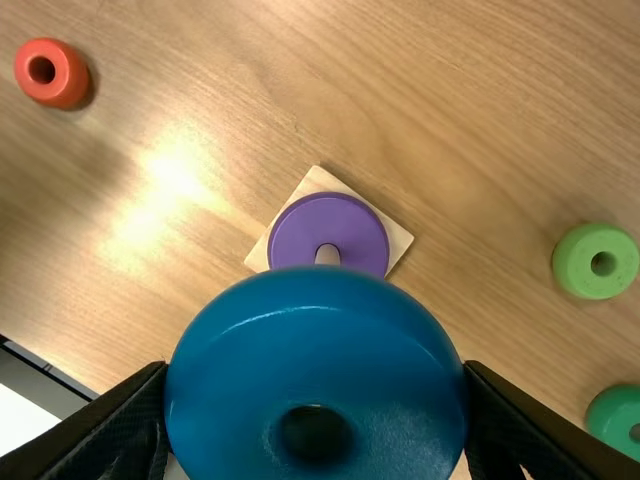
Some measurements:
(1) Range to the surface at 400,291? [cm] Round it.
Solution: 8
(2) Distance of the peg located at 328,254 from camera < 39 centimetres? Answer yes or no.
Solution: yes
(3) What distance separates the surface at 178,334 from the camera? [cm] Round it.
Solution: 30
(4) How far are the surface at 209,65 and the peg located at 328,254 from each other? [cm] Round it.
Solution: 16
